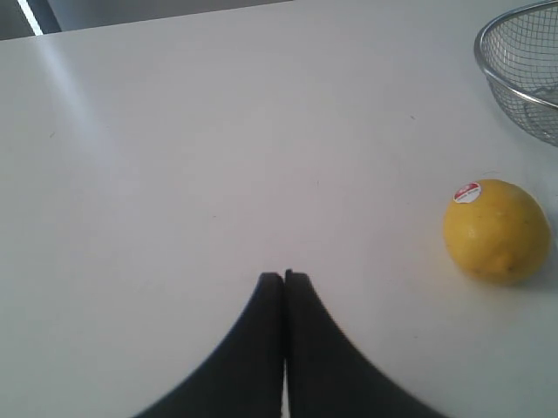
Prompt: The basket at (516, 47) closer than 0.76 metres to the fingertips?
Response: yes

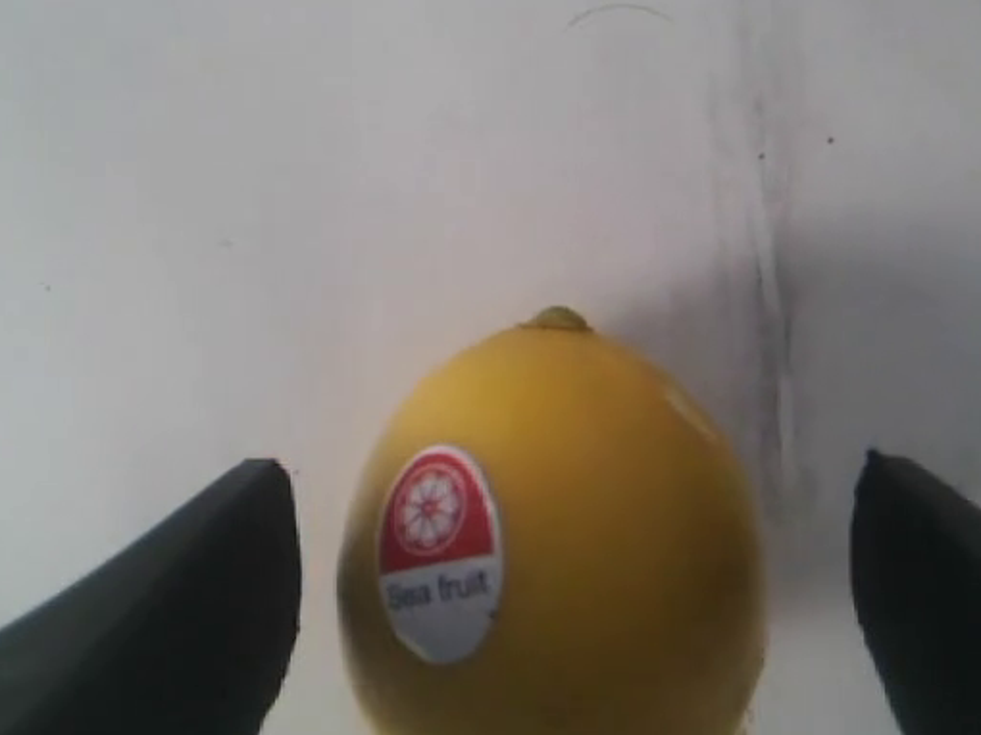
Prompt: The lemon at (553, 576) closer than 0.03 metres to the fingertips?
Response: yes

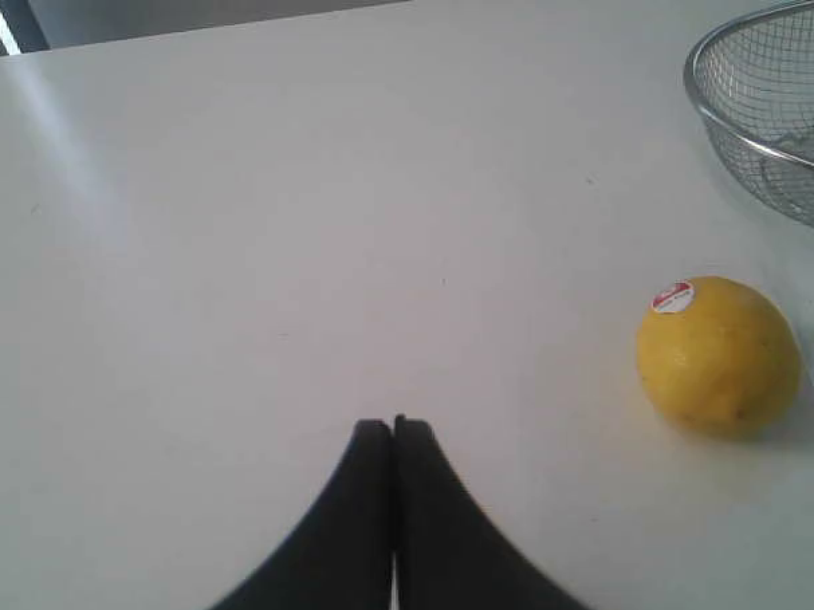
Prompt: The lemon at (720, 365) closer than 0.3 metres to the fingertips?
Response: yes

